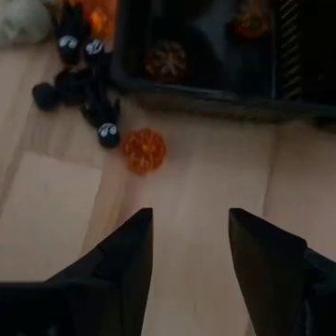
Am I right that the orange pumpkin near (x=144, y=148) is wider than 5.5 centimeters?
No.
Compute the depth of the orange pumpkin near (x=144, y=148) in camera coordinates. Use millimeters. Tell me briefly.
The estimated depth of the orange pumpkin near (x=144, y=148) from the camera is 166 millimeters.
